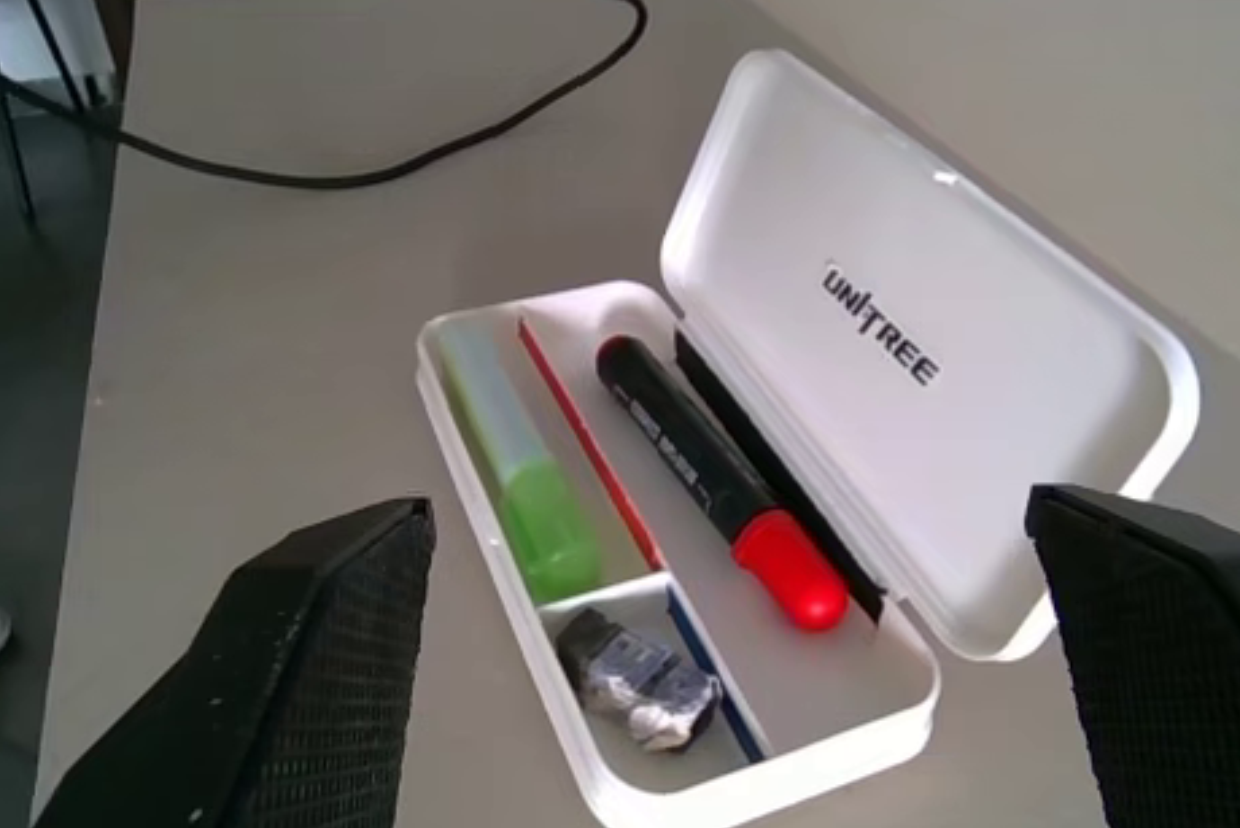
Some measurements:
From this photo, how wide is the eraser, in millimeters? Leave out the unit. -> 22
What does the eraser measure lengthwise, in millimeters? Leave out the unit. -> 43
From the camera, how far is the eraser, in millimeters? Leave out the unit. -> 249
